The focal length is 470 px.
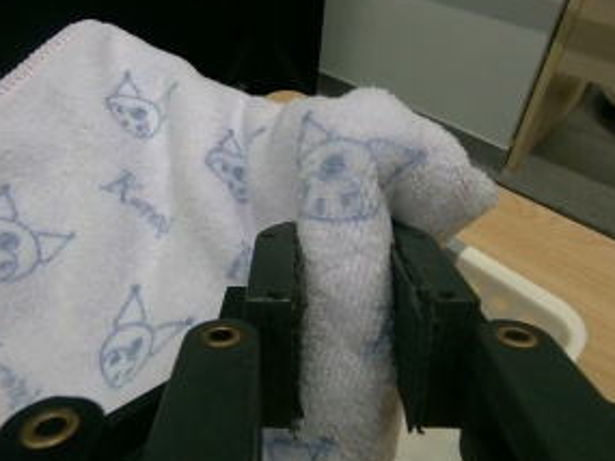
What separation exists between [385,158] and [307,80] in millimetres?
1360

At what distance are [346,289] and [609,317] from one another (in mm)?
301

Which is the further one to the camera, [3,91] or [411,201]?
[3,91]

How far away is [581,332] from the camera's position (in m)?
0.20

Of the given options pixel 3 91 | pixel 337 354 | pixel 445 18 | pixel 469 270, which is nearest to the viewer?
pixel 337 354

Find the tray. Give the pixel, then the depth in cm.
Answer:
[534, 306], 21.7 cm

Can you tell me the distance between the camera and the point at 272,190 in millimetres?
123

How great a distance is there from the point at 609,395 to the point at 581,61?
3.680 ft

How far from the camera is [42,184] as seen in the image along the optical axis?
0.406ft

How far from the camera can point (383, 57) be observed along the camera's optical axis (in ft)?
4.55

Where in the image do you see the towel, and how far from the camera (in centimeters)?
(344, 298), 8.4 centimeters

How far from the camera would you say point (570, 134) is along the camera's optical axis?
1559 millimetres

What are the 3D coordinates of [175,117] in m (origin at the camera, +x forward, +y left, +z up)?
(0.155, 0.044, 0.038)

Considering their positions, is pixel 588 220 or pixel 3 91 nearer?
pixel 3 91

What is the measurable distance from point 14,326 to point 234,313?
5.5cm

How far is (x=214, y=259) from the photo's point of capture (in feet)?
0.39

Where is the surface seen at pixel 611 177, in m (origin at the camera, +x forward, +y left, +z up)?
(1.399, -0.902, 0.157)

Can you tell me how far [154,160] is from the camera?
0.14 metres

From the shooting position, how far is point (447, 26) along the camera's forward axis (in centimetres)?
124.7
